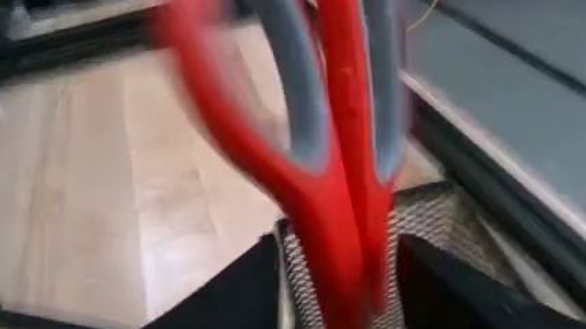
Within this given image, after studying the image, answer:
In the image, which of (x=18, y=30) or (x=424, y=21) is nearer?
(x=18, y=30)

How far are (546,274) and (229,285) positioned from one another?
0.495 ft

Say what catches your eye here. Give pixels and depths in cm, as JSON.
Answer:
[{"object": "handles", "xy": [345, 294], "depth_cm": 9.0}, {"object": "red-handled scissors", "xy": [323, 136], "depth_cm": 8.7}]

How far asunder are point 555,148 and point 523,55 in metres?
0.526

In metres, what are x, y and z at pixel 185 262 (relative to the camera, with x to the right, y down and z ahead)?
(-0.051, 0.047, 0.211)

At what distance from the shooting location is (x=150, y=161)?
0.269m

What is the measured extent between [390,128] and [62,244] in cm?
20.1

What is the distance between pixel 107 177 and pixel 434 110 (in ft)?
0.646

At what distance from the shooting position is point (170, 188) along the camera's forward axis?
0.816 ft

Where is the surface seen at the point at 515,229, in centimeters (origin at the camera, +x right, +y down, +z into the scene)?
(9.6, 2.8, 18.9)

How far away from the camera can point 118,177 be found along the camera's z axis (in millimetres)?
261

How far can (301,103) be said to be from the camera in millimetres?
87

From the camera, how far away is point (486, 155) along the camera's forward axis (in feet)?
0.745

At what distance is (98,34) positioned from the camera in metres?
0.403

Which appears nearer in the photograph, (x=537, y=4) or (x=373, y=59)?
(x=373, y=59)

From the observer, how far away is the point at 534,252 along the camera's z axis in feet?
0.592

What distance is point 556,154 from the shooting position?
4.352 ft

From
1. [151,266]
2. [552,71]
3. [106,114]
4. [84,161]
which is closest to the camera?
[151,266]
